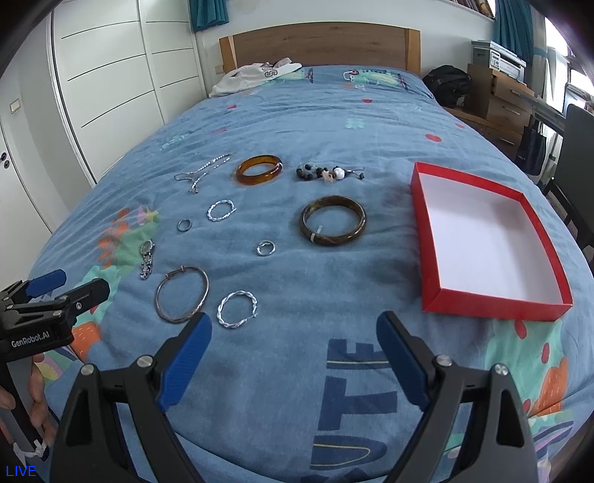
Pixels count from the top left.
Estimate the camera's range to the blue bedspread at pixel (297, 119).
529mm, roughly.
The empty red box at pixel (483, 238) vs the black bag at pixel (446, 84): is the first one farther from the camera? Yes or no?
no
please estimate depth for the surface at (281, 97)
796mm.
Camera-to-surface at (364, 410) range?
About 130mm from the camera.
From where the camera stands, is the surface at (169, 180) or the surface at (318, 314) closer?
That would be the surface at (318, 314).
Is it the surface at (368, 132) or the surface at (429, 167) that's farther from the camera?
The surface at (368, 132) lies farther out.
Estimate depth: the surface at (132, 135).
It's roughly 982mm from the lens.
